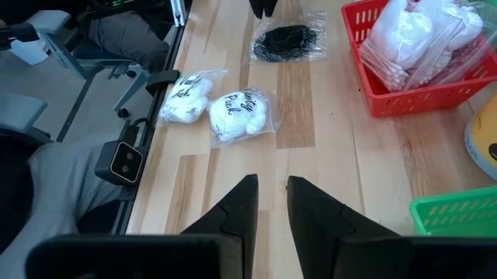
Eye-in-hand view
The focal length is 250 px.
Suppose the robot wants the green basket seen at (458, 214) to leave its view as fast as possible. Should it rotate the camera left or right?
left
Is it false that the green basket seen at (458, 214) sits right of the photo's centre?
no
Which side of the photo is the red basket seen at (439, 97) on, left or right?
right
